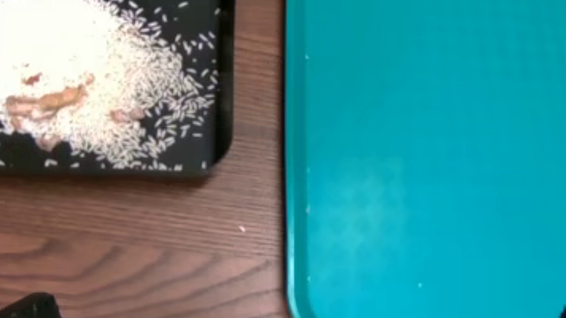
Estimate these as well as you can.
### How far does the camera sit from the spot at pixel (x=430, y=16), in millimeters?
409 mm

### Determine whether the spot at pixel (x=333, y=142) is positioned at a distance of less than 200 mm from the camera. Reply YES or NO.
NO

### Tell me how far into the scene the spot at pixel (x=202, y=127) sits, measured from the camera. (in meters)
0.356 m

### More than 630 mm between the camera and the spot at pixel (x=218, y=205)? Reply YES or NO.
NO

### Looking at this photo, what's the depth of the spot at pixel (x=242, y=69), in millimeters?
375 mm

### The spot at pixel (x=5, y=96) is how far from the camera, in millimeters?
343 mm

